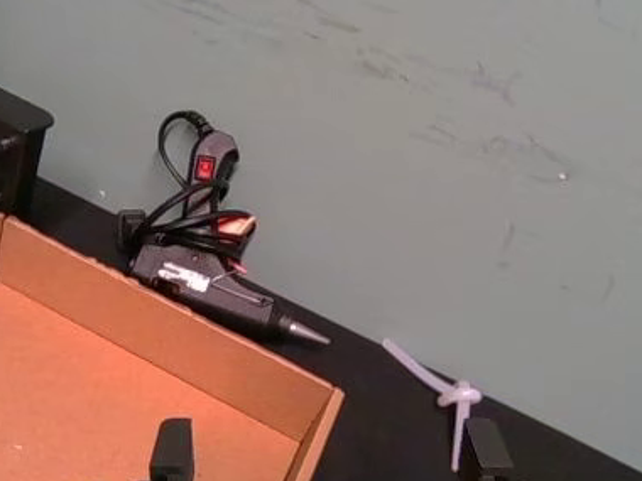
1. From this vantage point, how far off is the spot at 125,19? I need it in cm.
40.7 cm
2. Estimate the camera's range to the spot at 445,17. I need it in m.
0.352 m
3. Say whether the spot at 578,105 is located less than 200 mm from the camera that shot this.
nope
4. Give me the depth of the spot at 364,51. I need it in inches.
14.6 in
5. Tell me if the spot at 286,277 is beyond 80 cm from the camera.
nope
